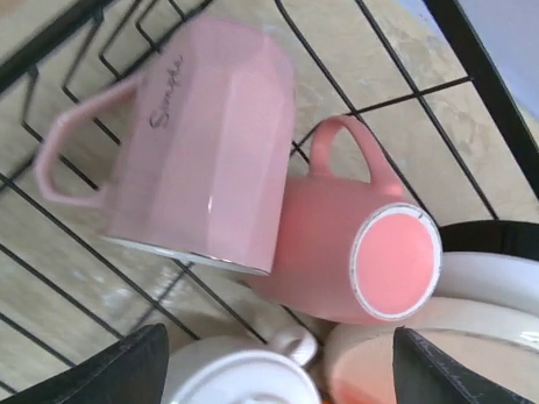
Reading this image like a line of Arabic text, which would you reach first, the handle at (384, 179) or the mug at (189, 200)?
the handle
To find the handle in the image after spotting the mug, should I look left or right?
right
